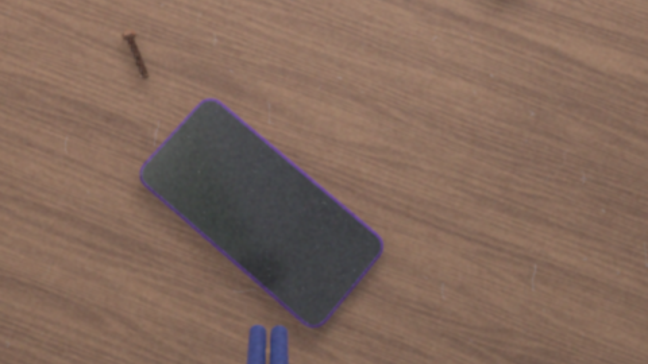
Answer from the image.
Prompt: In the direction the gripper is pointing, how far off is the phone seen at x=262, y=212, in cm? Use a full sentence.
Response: Ignoring sideways offset, the phone seen at x=262, y=212 is ahead of the fingertips along the tool axis by 19.4 centimetres.

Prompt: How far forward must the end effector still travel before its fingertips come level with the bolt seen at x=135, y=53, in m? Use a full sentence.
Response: For the fingertips to be even with the bolt seen at x=135, y=53, the arm must advance 0.245 metres.

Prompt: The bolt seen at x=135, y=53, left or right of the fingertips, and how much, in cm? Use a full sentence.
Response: The lateral offset of the bolt seen at x=135, y=53 from the gripper fingertips is 8.9 centimetres left.

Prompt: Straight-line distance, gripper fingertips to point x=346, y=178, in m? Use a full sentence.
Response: The distance separating point x=346, y=178 from the fingertips is 0.222 metres.

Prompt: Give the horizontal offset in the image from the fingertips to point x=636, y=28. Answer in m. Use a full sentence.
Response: Centering the tool tip on point x=636, y=28 calls for a sideways translation of 0.240 metres right.

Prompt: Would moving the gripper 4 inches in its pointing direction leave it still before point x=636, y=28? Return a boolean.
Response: True

